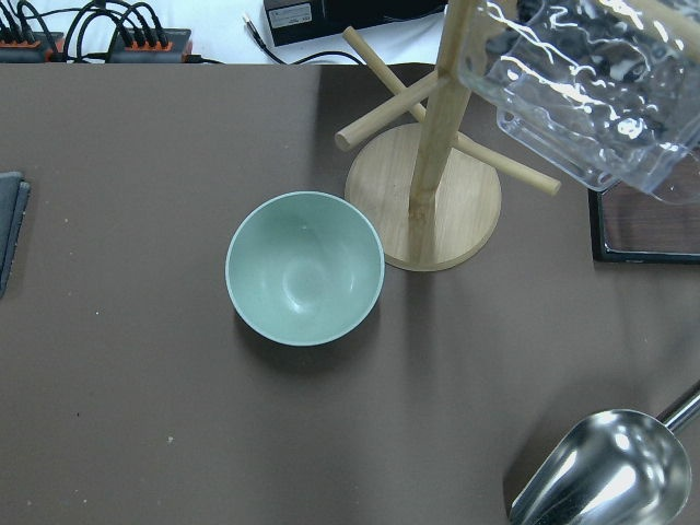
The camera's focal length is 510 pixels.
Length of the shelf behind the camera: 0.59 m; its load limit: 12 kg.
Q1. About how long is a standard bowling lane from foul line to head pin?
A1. It is about 60 feet, or 18.3 metres, long.

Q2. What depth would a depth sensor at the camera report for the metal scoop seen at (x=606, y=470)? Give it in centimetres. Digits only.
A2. 41.5

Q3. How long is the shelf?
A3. 0.59 m

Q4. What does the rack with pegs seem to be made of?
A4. It seems to be made of light-coloured wood.

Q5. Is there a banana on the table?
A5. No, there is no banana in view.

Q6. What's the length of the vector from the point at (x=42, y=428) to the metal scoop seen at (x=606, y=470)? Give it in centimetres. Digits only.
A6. 49.1

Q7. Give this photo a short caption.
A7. Tabletop with bowl, rack and scoop

